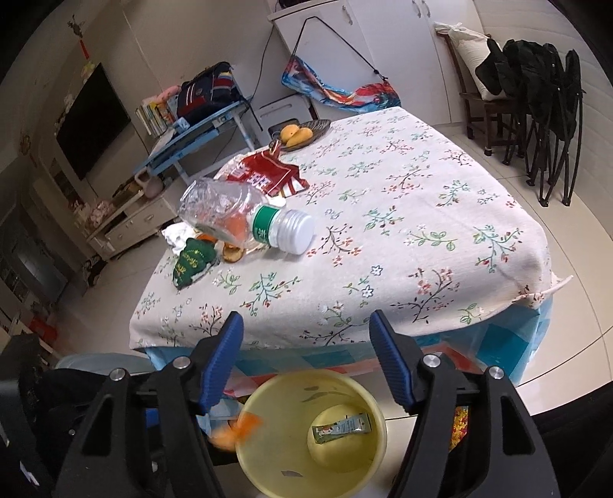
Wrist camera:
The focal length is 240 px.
Please compare the surface at [350, 69] and the surface at [205, 368] and say which is nearer to the camera.
a: the surface at [350, 69]
b: the surface at [205, 368]
b
I'd like the distance from the camera to the surface at [333, 358].
a: 228.5 centimeters
b: 53.2 centimeters
c: 25.7 centimeters
d: 110.2 centimeters
c
dist the surface at [184, 344] to the surface at [147, 241]?
a: 111.0 centimeters
b: 201.7 centimeters
b
Depth reading at the surface at [152, 185]?
a: 340.7 centimeters
b: 217.7 centimeters
c: 139.1 centimeters
d: 533.3 centimeters
c
What's the depth to the surface at [184, 344]?
a: 24.0 centimeters
b: 37.6 centimeters
c: 15.3 centimeters
a
Would you say the surface at [161, 239] lies more than 300 centimeters from where the camera is?
a: Yes
b: No
b
In this picture, how far from the camera is the surface at [147, 241]?
a: 177.3 centimeters
b: 96.3 centimeters
a
